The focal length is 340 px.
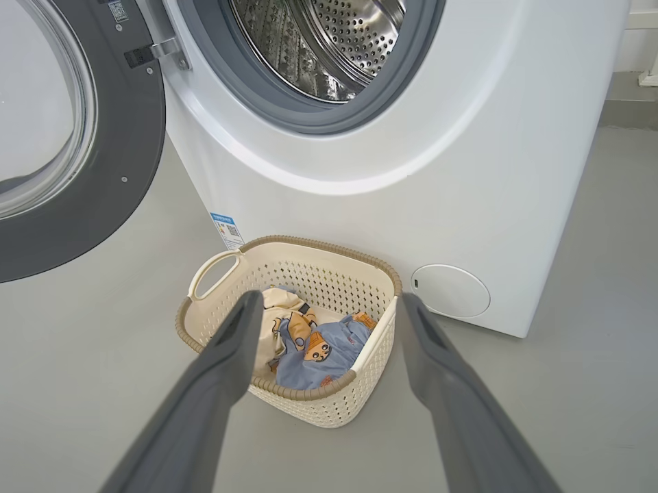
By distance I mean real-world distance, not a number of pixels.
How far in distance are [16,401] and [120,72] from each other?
1.969ft

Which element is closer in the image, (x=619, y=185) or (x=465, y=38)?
(x=465, y=38)

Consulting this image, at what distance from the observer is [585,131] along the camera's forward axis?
0.891 ft

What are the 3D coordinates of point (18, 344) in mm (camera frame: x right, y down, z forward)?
(-657, 208, 681)

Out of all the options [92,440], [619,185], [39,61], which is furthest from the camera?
[619,185]

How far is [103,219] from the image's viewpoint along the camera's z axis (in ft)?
1.54

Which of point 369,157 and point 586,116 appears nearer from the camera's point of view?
point 586,116

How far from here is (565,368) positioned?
1.467 ft

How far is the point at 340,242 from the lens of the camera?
0.53 meters

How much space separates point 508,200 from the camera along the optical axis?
343 mm

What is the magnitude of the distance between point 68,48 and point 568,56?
49.0cm

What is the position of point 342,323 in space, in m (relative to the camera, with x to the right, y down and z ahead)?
(0.018, 0.108, 0.479)

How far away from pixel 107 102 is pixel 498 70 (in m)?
0.44

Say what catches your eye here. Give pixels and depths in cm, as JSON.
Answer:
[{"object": "steel drum", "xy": [334, 41], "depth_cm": 55.9}, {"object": "grey-blue seal", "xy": [264, 103], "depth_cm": 44.8}]

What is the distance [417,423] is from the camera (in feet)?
1.41

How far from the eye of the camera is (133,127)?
0.44 meters

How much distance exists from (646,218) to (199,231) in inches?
36.97

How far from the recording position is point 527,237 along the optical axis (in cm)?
36.0
